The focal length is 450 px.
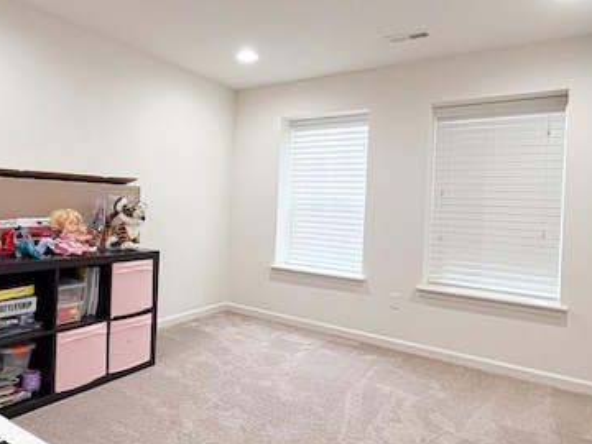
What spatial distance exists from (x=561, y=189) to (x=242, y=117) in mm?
2849

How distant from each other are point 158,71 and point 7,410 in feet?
9.07

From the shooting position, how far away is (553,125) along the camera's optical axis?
11.2 feet

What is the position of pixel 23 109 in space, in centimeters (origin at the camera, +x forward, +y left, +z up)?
(274, 179, 74)

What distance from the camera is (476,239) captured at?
145 inches

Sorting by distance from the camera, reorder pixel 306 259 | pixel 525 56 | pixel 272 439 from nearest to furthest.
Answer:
pixel 272 439, pixel 525 56, pixel 306 259

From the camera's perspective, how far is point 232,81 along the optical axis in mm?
4397

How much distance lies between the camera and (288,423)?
8.08 feet

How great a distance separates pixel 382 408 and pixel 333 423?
0.38 meters

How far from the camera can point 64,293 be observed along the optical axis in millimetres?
2618

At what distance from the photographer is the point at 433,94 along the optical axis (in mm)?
3705

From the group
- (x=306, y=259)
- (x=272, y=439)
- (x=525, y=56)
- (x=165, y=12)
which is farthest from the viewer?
(x=306, y=259)

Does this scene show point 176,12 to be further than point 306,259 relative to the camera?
No

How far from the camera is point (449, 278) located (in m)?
3.78

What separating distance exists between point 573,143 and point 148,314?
3.12m

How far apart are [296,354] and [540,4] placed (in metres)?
2.79

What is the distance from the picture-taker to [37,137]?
2.83m

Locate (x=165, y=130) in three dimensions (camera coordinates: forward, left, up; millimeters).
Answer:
(3850, 1171, 809)

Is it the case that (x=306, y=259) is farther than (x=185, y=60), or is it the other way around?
(x=306, y=259)

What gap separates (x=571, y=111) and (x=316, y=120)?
2.02 m

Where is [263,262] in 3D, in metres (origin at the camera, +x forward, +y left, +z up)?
(4.52, 0.35, -0.40)

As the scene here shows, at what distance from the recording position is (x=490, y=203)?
3.62 m

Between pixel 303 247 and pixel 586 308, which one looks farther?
pixel 303 247
